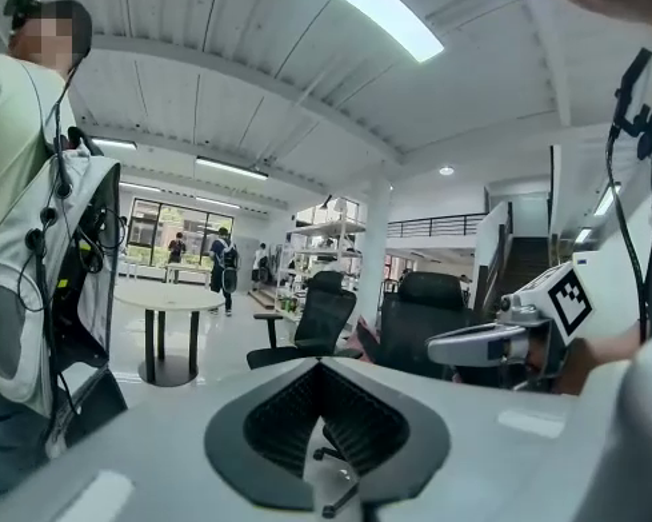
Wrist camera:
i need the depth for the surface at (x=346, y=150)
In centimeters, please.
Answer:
The surface at (x=346, y=150) sits about 284.9 centimeters away.
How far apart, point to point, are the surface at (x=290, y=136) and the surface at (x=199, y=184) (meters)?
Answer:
approx 3.248 meters
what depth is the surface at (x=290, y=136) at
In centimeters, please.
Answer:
Somewhere near 261.1 centimeters.
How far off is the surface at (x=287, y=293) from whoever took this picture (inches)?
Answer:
I'd say 154.6 inches.
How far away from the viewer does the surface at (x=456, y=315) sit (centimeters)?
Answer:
92.7 centimeters or so.
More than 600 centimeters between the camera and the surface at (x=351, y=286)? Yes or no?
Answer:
no
